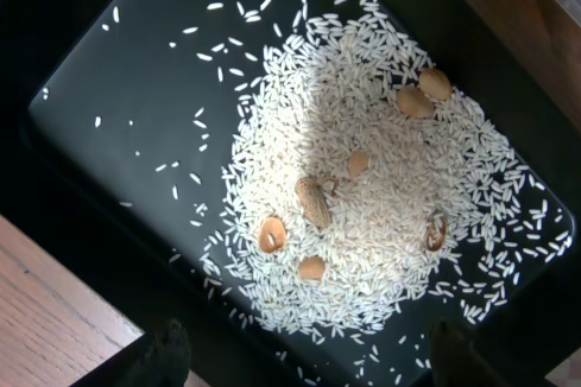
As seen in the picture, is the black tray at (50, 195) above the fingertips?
yes

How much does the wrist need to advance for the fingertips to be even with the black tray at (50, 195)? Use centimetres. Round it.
9 cm

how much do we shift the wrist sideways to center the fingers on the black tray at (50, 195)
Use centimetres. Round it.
12 cm left

